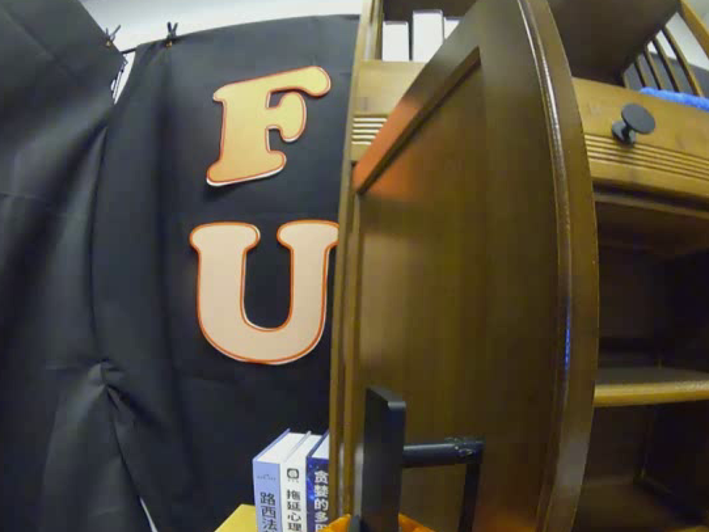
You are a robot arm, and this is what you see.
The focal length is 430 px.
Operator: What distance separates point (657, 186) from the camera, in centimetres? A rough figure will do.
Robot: 33
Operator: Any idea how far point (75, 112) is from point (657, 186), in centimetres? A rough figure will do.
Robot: 108
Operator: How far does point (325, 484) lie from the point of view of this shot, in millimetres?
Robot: 428
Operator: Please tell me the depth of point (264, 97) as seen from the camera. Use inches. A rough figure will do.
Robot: 33
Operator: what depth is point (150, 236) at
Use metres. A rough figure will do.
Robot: 0.86
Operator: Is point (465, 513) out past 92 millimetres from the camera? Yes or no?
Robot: Yes.
